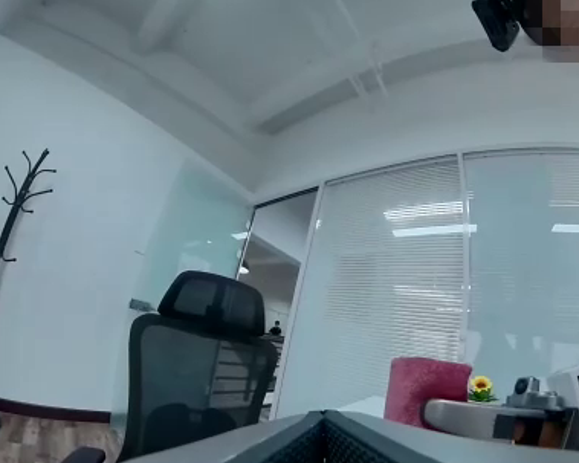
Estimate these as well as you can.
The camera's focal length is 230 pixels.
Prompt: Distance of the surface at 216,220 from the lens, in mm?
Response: Approx. 2289 millimeters.

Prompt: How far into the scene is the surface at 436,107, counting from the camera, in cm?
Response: Approx. 167.8 centimeters.

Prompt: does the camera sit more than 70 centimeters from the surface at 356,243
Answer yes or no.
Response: Yes.

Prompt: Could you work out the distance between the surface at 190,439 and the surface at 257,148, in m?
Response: Approx. 2.979 meters.

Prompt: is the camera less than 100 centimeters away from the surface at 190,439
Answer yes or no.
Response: Yes.

